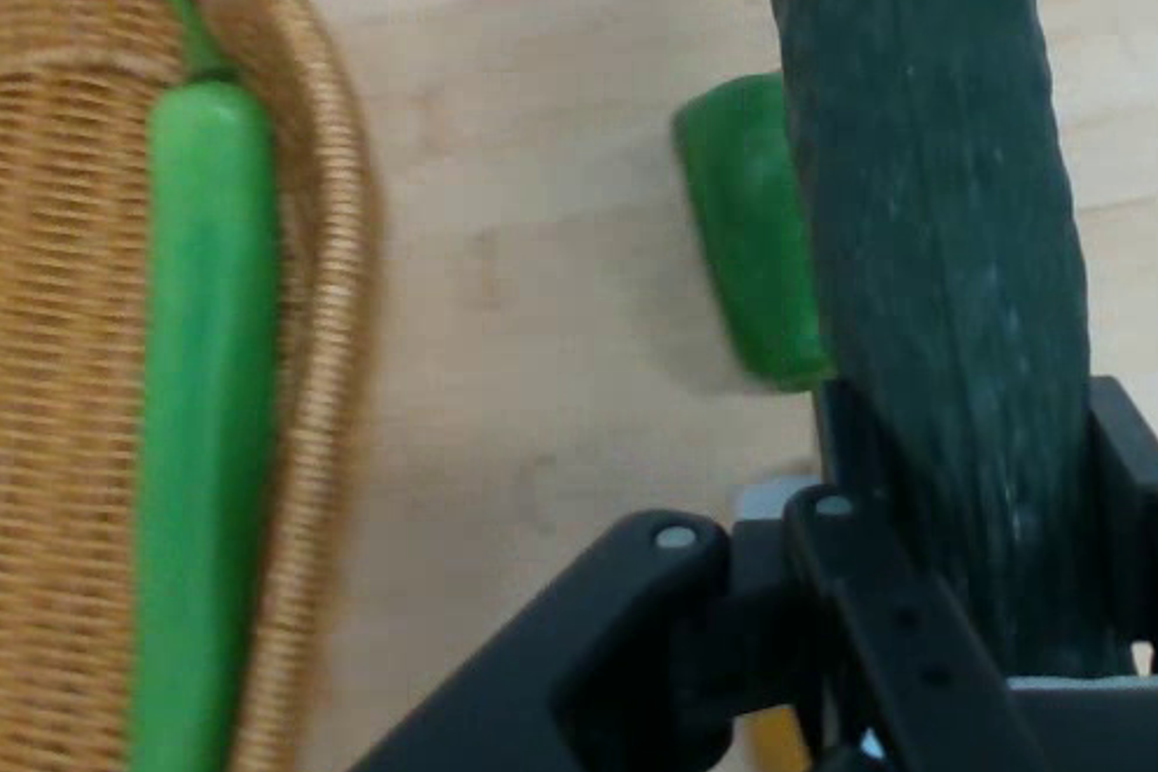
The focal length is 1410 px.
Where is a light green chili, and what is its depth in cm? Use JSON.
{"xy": [204, 436], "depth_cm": 35.5}
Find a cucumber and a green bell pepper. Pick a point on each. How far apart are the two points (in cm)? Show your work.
Cucumber: pixel (932, 204), depth ≈ 17.5 cm
Green bell pepper: pixel (749, 239), depth ≈ 33.0 cm
Difference across the image ≈ 2.2 cm
Depth difference = 33.0 − 17.5 = 15.5 cm
Total distance = √(difference across the image² + depth difference²) = √(2.2² + 15.5²) = 15.7 cm
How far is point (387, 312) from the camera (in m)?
0.392
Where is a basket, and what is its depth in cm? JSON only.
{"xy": [64, 90], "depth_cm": 41.1}
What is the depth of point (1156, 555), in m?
0.155
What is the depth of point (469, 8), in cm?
41.0
